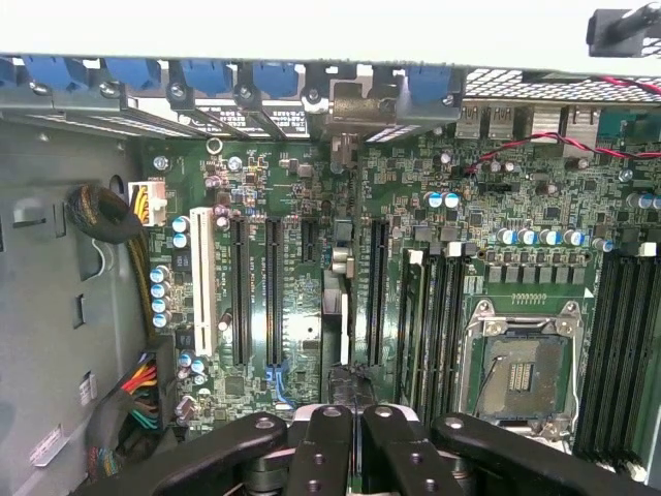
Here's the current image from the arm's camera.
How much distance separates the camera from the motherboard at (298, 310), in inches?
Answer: Approximately 9.7 inches
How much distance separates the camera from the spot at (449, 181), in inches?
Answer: Approximately 9.3 inches
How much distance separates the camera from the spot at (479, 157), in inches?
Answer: Approximately 9.2 inches
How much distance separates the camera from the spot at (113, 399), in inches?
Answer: Approximately 7.8 inches
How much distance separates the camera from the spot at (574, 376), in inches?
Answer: Approximately 10.2 inches
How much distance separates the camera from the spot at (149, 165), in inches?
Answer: Approximately 9.1 inches
